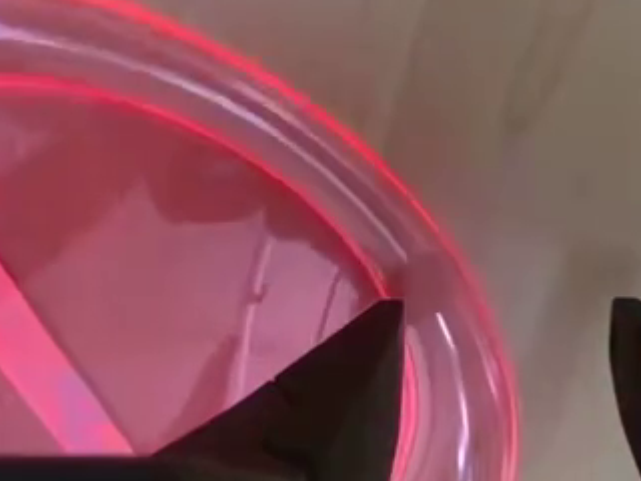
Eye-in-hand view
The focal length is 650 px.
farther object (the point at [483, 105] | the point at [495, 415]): The point at [495, 415]
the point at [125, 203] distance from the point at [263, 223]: 2.1 cm
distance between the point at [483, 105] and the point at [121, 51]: 5.2 cm
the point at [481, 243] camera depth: 10.4 cm
